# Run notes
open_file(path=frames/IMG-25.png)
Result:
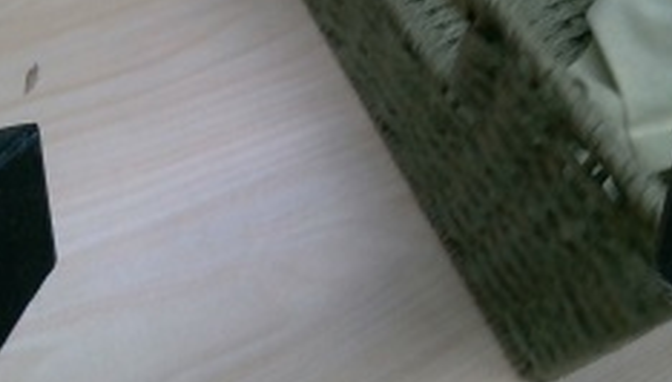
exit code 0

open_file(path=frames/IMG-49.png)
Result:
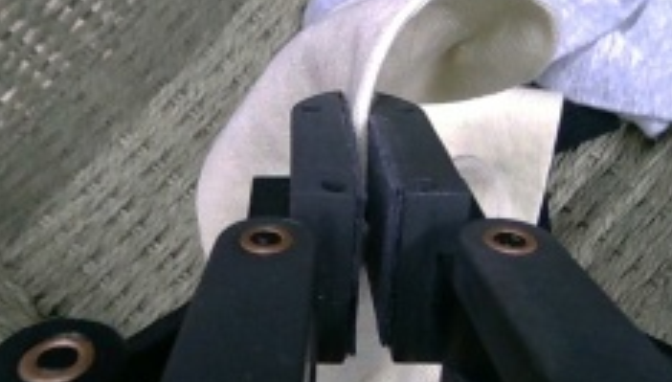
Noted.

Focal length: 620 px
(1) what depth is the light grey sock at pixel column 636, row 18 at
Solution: Estimated at 9.9 inches.
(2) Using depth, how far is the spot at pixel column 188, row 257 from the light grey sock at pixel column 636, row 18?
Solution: I'd say 8.3 inches.
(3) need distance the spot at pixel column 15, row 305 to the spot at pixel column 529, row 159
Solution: Somewhere around 8.2 inches.
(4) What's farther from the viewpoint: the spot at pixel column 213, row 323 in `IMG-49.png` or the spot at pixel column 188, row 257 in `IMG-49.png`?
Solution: That would be the spot at pixel column 188, row 257 in `IMG-49.png`.
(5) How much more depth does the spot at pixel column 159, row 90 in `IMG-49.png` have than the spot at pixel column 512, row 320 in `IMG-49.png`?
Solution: It's 8.5 inches deeper.
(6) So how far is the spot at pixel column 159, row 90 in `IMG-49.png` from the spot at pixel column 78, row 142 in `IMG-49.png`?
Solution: Close to 1.7 inches.
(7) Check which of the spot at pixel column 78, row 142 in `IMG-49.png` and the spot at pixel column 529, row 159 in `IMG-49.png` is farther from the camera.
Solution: That would be the spot at pixel column 78, row 142 in `IMG-49.png`.
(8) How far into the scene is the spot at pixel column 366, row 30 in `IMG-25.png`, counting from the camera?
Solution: 9.6 inches, roughly.
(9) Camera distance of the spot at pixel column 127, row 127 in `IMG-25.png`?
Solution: The camera is 10.6 inches from the spot at pixel column 127, row 127 in `IMG-25.png`.
